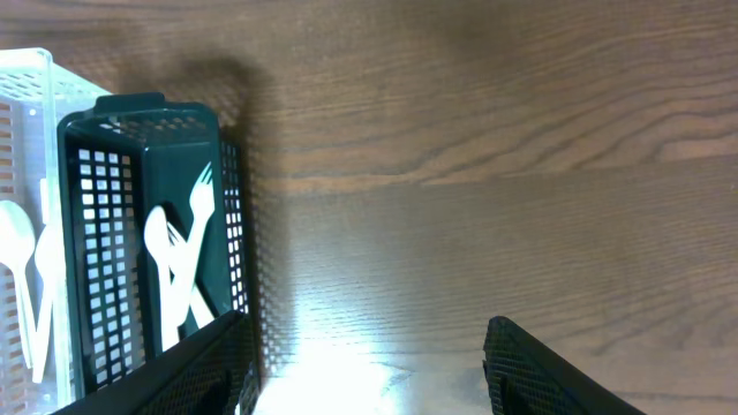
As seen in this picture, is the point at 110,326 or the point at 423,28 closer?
the point at 110,326

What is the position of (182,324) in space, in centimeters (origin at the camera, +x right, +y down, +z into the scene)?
(-17.7, 11.5, 36.0)

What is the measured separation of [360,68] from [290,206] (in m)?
0.151

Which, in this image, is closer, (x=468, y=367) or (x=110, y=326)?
(x=110, y=326)

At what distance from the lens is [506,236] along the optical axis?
35.8cm

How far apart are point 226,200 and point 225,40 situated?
0.173m

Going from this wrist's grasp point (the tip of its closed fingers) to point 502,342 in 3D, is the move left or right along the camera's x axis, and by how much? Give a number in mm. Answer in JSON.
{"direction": "right", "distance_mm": 31}

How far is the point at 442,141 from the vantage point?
0.360 m

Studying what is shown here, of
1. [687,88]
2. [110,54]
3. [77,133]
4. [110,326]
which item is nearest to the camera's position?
[77,133]

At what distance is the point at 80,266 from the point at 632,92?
1.652 feet

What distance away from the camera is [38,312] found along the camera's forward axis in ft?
1.225

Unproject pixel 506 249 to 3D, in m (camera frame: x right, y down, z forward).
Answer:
(0.135, 0.042, 0.358)

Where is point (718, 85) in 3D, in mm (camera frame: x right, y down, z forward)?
(331, -112, 347)

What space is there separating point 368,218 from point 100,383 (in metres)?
0.266

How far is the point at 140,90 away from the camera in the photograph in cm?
37.2

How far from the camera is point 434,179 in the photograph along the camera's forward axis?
360mm

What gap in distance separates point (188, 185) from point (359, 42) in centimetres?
21.7

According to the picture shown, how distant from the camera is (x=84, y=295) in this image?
29.2cm

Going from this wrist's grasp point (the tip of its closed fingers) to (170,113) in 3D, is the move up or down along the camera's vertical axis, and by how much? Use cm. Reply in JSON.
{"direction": "up", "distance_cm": 10.6}

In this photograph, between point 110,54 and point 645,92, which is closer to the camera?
point 645,92

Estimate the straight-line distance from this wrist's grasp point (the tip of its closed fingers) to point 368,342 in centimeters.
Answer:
28.8

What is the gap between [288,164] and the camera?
36.7cm

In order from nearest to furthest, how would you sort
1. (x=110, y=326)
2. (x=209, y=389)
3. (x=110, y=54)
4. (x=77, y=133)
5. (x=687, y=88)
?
(x=209, y=389) → (x=77, y=133) → (x=110, y=326) → (x=687, y=88) → (x=110, y=54)

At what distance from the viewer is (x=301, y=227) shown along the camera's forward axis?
367 millimetres

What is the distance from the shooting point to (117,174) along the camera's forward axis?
0.336m

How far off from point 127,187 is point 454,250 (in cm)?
31.5

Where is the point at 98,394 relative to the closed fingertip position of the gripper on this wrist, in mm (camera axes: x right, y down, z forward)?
(-39, -7, -40)
